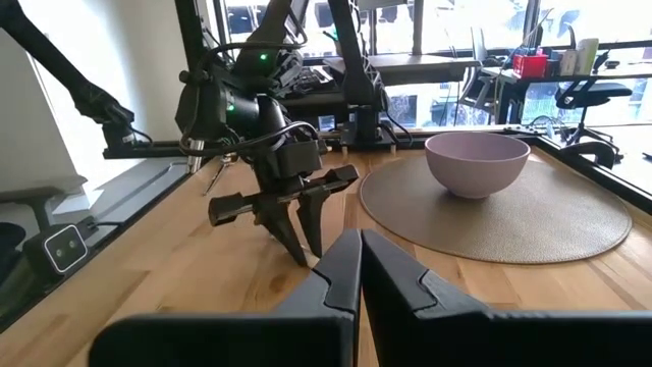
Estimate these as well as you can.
For this image, determine the depth of point 126,278.
Somewhere near 365 mm.
For this image, determine the depth of point 339,138.
Somewhere near 769 mm.
For this image, determine the depth of point 67,312.
Somewhere near 323 mm.
For this image, determine the depth of point 96,45.
Somewhere near 2640 mm.
For this image, determine the depth of point 140,46.
Somewhere near 2996 mm.
For this image, determine the depth of point 96,69.
Somewhere near 2638 mm.
what is distance of point 270,38 to the camera
Depth: 395 mm.
need distance point 140,46 to point 270,38
Looks like 3289 mm.
